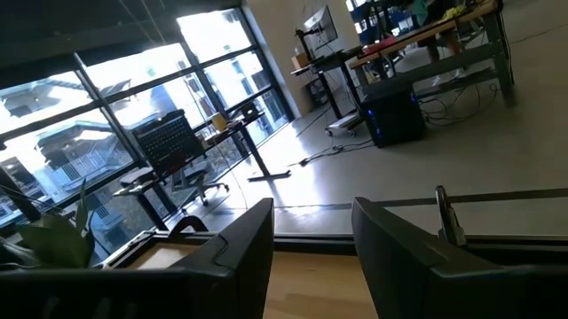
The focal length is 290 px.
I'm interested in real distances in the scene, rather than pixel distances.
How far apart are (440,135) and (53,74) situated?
3721mm

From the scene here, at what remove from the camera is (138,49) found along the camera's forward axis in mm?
3459

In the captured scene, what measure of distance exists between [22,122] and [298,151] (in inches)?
110.36

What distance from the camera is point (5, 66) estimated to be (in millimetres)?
2631

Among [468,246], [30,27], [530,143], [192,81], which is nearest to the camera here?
[468,246]

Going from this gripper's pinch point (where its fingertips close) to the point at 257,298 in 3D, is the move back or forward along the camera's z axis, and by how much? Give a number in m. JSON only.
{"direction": "back", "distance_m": 0.032}

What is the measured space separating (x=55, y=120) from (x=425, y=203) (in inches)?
137.99

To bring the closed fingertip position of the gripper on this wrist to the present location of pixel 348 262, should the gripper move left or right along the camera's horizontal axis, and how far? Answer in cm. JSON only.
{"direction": "right", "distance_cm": 6.6}

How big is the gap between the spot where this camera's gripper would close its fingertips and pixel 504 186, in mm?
1713

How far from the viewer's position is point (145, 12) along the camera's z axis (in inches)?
134.90

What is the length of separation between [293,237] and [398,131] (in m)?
2.386

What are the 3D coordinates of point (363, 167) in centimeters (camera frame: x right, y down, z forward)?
(61.3, 5.9, 232.9)

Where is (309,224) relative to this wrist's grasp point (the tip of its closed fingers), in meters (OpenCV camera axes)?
(0.133, 0.411, 1.817)

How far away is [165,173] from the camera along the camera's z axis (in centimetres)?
239.7

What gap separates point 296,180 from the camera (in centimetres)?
269.0

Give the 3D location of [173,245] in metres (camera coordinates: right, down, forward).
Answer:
(-0.266, 0.196, 0.664)

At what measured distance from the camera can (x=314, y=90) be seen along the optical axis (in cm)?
500.6

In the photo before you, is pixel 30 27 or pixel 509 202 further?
pixel 30 27

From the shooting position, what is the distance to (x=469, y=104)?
8.331 ft

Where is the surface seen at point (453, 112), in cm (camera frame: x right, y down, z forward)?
(147.8, -42.5, 253.7)

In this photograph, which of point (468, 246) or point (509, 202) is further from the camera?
point (509, 202)

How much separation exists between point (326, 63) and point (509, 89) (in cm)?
165.0

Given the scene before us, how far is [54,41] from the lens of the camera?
9.280 feet

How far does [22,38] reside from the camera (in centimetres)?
266.9

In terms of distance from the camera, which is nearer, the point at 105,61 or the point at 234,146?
the point at 105,61

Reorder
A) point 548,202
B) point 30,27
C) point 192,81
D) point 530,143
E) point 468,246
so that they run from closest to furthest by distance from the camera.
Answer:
point 468,246
point 548,202
point 530,143
point 30,27
point 192,81

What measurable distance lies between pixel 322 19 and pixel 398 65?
0.931m
